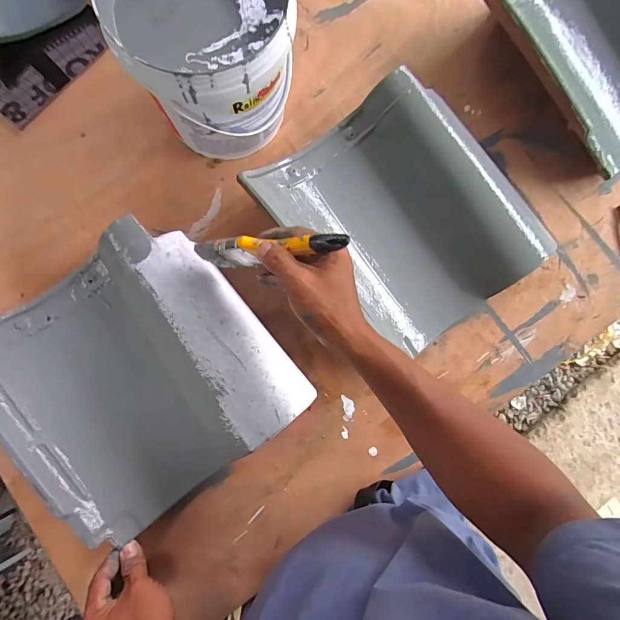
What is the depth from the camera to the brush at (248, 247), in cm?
38.9
